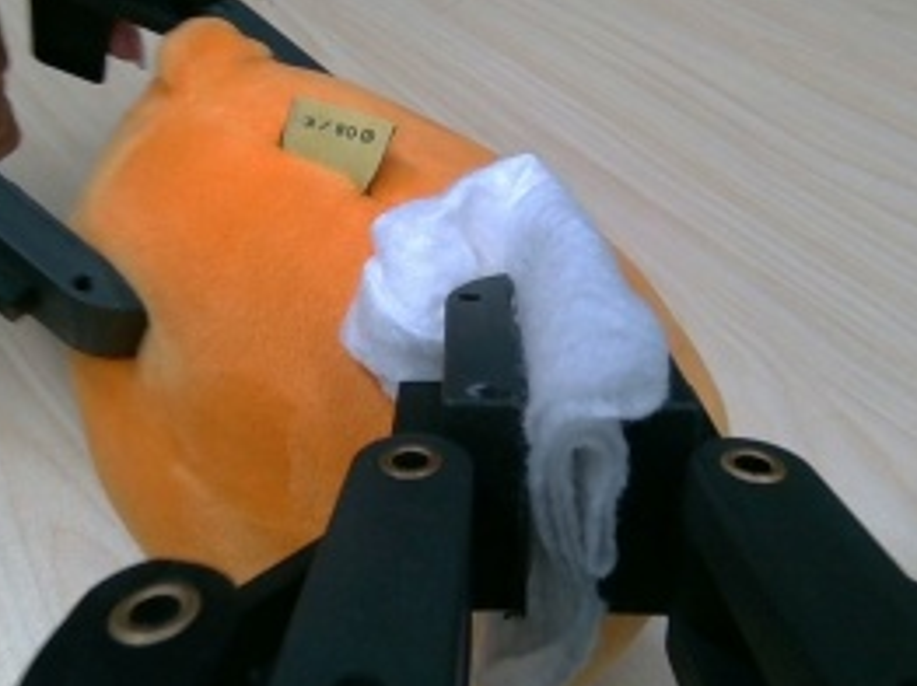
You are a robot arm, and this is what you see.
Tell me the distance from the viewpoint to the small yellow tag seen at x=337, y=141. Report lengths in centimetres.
~12.8 centimetres
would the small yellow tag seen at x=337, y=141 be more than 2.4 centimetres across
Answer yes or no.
no
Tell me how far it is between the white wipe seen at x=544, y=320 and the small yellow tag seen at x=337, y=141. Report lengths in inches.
~2.3 inches
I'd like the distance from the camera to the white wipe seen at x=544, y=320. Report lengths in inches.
~3.4 inches
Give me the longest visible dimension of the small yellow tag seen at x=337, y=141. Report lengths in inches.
~0.7 inches
